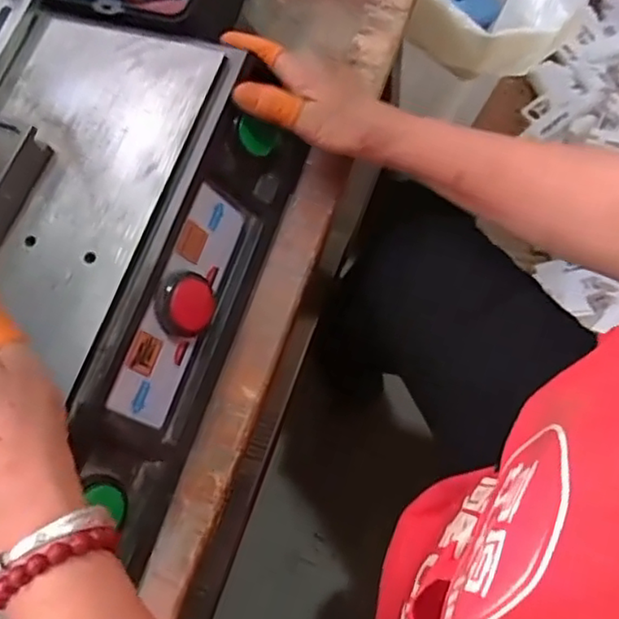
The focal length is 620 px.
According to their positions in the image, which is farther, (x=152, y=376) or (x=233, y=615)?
(x=233, y=615)

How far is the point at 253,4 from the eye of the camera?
0.58 meters

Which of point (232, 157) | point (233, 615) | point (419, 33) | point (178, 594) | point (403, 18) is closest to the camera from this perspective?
point (178, 594)

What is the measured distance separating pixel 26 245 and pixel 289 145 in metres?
0.20

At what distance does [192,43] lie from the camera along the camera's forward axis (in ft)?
1.50

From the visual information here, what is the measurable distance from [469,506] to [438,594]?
0.306 feet

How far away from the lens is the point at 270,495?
0.98 metres

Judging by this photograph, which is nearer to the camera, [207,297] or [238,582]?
[207,297]

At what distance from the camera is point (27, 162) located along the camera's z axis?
41.9 centimetres

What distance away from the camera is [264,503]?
3.204 feet

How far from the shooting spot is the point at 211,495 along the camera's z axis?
0.42m

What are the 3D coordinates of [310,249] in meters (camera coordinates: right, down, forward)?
(0.000, -0.046, 0.488)

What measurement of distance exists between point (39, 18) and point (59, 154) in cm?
12.8

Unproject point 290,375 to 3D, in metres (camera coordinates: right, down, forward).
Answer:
(-0.020, 0.069, 0.638)

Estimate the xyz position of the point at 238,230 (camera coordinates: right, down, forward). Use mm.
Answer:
(-54, -58, 467)

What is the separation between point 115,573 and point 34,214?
244mm

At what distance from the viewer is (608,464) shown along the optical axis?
0.26m

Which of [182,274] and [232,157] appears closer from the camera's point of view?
[182,274]

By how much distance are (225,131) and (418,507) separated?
0.34 meters

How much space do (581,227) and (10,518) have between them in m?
0.39

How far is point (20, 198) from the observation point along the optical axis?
1.362 feet

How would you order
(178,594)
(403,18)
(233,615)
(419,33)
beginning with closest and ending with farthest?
(178,594) → (403,18) → (419,33) → (233,615)

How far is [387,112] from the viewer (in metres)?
0.46
